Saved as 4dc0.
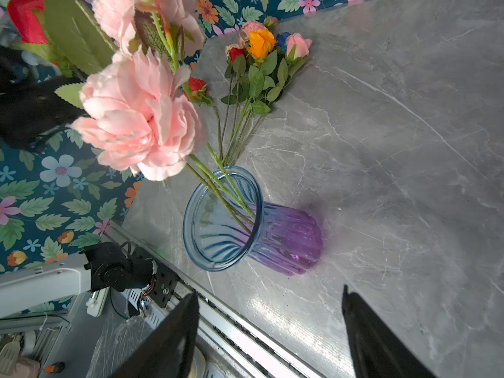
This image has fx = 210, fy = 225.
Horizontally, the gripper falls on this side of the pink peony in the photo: right
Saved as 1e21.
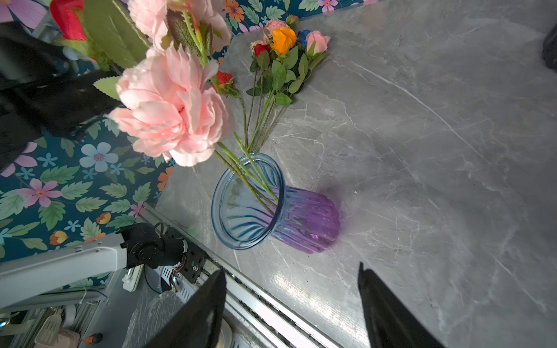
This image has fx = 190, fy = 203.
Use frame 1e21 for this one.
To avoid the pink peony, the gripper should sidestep right.
